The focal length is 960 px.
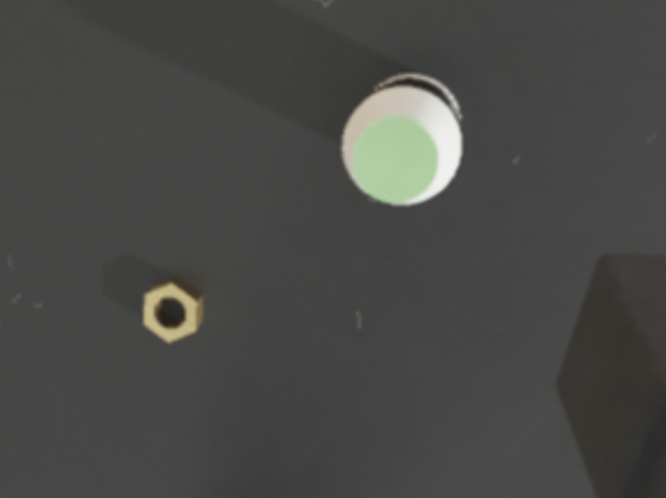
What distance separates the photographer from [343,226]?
1.489 feet

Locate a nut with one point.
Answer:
(161, 319)

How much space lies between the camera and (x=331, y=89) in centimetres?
43.8

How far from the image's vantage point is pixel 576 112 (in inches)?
16.85

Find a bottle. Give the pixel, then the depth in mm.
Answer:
(404,140), 338 mm

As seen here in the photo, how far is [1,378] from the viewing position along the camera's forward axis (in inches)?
19.61

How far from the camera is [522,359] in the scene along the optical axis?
0.46m

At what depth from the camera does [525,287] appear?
451 mm
